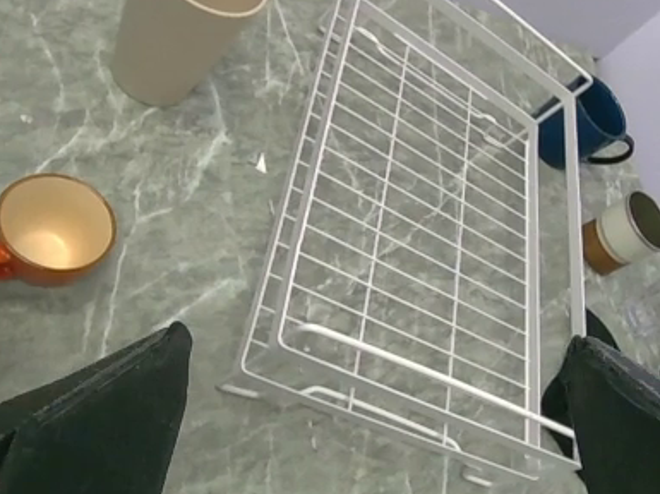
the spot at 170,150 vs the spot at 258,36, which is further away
spot at 258,36
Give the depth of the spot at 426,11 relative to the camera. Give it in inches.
31.7
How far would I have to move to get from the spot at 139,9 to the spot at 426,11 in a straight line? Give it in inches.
17.1
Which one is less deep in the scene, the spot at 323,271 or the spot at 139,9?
spot at 139,9
